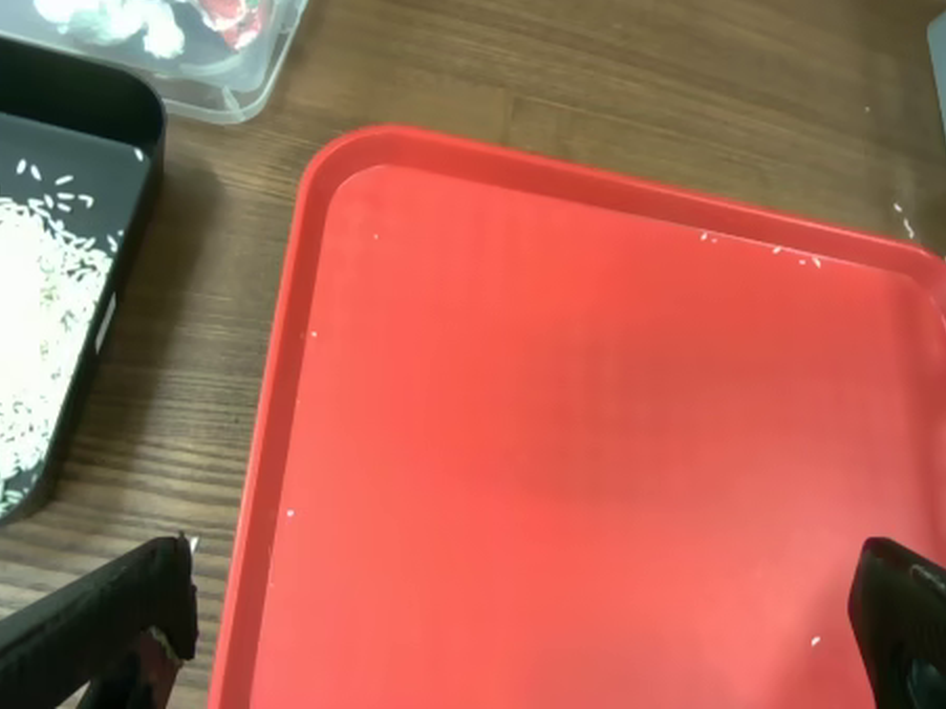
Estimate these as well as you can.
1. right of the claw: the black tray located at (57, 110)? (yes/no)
no
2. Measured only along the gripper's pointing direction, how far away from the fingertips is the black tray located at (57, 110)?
The black tray located at (57, 110) is 9.0 inches ahead.
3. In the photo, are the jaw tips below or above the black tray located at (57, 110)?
In the photo, the jaw tips are below the black tray located at (57, 110).
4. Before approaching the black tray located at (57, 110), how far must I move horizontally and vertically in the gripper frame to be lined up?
Aligning the claw with the black tray located at (57, 110) in the end effector's frame takes 7.8 inches to the left and 1.2 inches up.
